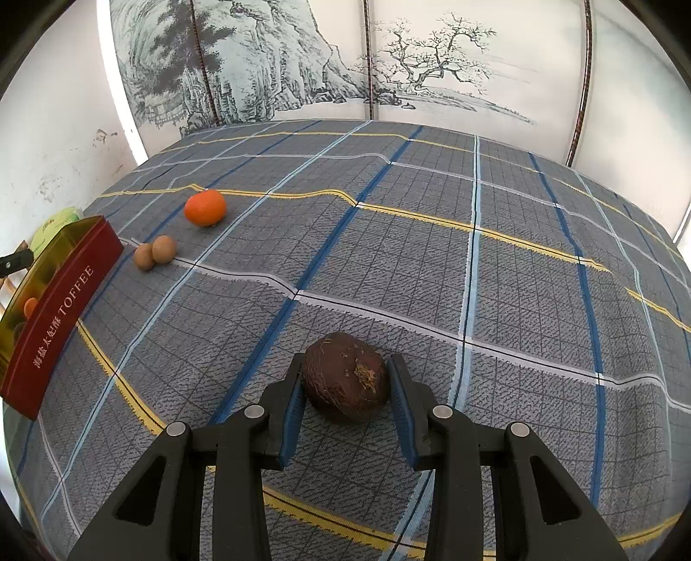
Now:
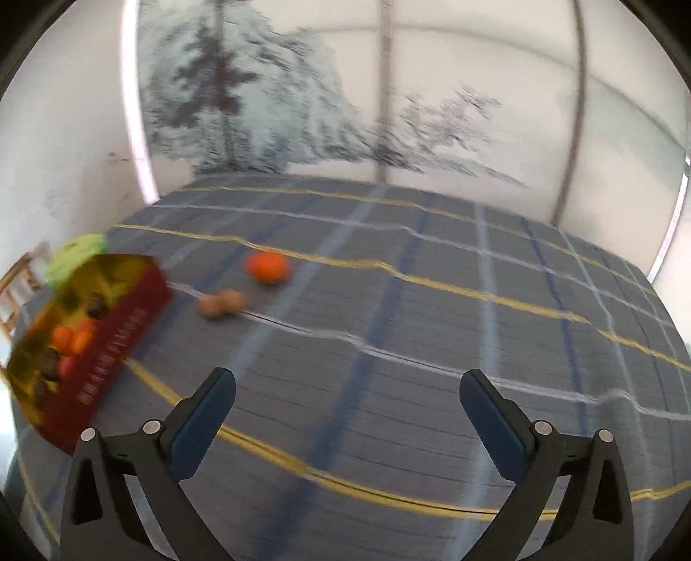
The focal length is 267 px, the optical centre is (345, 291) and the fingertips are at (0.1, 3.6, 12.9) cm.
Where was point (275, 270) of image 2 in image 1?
[211, 210]
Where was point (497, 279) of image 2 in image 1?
[489, 210]
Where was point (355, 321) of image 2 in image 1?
[283, 258]
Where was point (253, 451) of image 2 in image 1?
[141, 414]
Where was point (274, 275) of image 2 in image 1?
[209, 215]
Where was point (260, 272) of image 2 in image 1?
[193, 213]
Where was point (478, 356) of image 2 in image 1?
[447, 304]
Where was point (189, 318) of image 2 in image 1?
[128, 271]
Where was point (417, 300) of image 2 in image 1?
[371, 231]
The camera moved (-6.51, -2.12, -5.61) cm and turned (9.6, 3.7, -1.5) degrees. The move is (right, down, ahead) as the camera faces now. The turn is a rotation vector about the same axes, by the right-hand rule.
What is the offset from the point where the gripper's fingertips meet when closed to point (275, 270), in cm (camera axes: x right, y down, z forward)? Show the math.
In image 1: (211, 210)
Lens distortion: too large to triangulate
Estimated depth ≈ 26.3 cm
Right of the camera ≈ -7.1 cm
Down from the camera ≈ -2.1 cm
From the fingertips = (right, down, depth) - fingertips = (-7.1, -2.1, 26.3) - (0.1, 3.6, 12.9) = (-7.2, -5.7, 13.4) cm
Between the fingers? no
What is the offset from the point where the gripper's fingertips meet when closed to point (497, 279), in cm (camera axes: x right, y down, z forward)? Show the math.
In image 1: (489, 210)
Lens distortion: too large to triangulate
Estimated depth ≈ 29.0 cm
Right of the camera ≈ 18.8 cm
Down from the camera ≈ -1.5 cm
From the fingertips = (right, down, depth) - fingertips = (18.8, -1.5, 29.0) - (0.1, 3.6, 12.9) = (18.7, -5.1, 16.1) cm
Between the fingers? no
